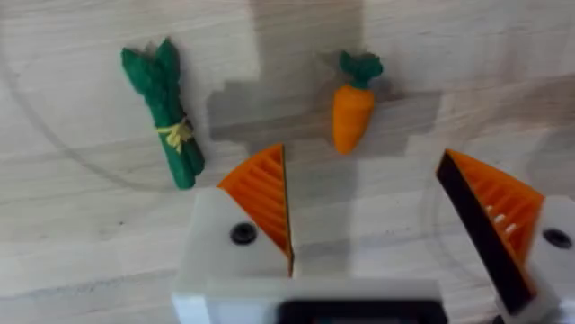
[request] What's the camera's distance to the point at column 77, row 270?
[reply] 28.6 cm.
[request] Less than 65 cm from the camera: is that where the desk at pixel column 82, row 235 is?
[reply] Yes.
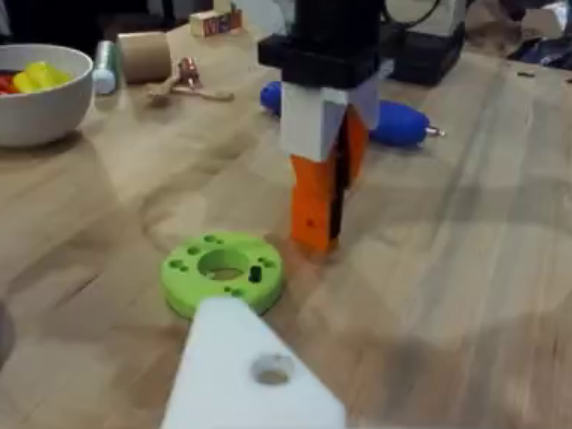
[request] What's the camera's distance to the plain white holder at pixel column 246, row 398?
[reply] 12.5 cm.
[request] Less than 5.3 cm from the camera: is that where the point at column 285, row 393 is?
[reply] No.
